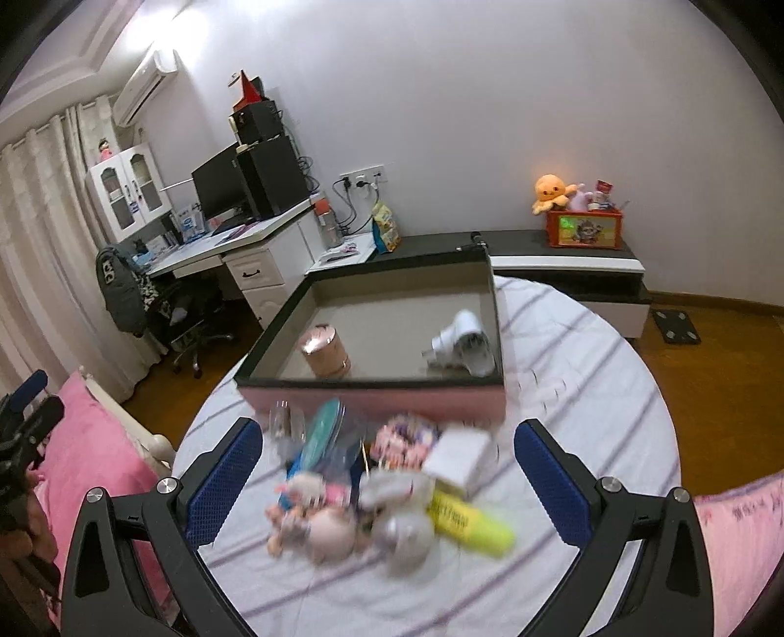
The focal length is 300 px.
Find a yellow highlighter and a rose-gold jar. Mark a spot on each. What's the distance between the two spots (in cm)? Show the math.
Yellow highlighter: pixel (455, 518), depth ≈ 18.2 cm
Rose-gold jar: pixel (322, 350), depth ≈ 31.4 cm
Gap in the image plane ≈ 16.3 cm
Depth gap = 31.4 - 18.2 = 13.2 cm
Distance = sqrt(gap in the image plane^2 + depth gap^2) = sqrt(16.3^2 + 13.2^2) = 21.0 cm
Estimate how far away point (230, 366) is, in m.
1.744
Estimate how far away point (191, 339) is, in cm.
180.5
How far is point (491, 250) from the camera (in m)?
1.155
